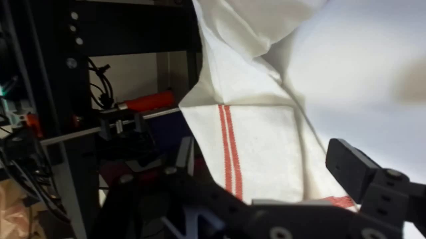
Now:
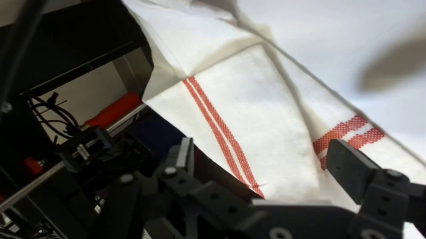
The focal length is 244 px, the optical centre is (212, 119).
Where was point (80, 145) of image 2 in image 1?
[119, 120]
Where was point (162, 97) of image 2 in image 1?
[196, 110]
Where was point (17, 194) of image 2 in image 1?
[58, 138]
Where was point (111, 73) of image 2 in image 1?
[151, 61]
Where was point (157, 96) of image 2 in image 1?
[192, 107]
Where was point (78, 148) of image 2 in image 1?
[116, 122]
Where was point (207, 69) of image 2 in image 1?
[243, 106]
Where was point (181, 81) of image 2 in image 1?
[216, 105]
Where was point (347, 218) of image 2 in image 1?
on the gripper
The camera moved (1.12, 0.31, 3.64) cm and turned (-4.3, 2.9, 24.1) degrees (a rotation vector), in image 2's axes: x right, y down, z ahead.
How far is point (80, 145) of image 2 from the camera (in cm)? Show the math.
Match in image 1: (119, 120)
Lens distortion: small
Without the rotation = (119, 120) rotated by (4.3, -2.9, -24.1) degrees = (110, 143)
Shift in x = 110 - 80 = 30 px
Pixels from centre = 110 - 212 = -102 px
Depth = (focal length × move right - pixels from centre × move ahead) / shift = (244 × 1.12 - (-102) × 3.64) / 30 = (273.28 - (-371.28)) / 30 = 644.56 / 30 = 21.5 cm
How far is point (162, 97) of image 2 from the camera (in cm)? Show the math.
Match in image 1: (196, 110)
Lens distortion: small
Without the rotation = (196, 110) rotated by (4.3, -2.9, -24.1) degrees = (178, 102)
Shift in x = 178 - 162 = 16 px
Pixels from centre = 178 - 212 = -34 px
Depth = (focal length × move right - pixels from centre × move ahead) / shift = (244 × 1.12 - (-34) × 3.64) / 16 = (273.28 - (-123.76)) / 16 = 397.04 / 16 = 24.8 cm
